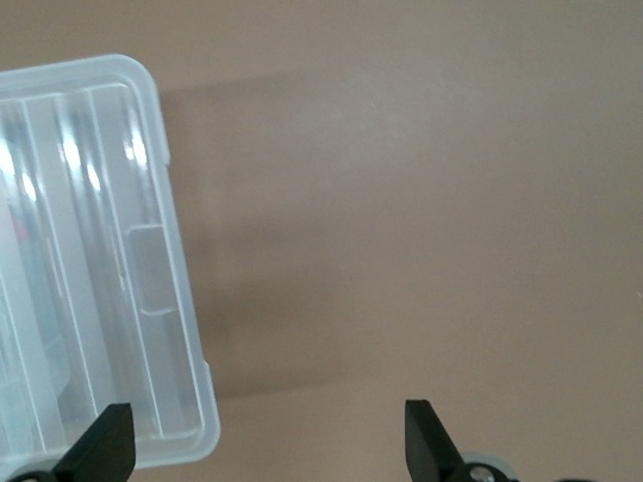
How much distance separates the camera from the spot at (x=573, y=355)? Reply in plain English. The spot at (x=573, y=355) sits 0.656 metres from the camera.
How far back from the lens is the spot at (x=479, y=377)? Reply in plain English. Measured from the camera, the spot at (x=479, y=377) is 0.655 metres away.
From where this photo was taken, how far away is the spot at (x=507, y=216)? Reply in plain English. The estimated depth of the spot at (x=507, y=216) from the camera is 0.619 metres.
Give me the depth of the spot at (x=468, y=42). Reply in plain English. Relative to the camera, the spot at (x=468, y=42) sits at a depth of 0.581 metres.
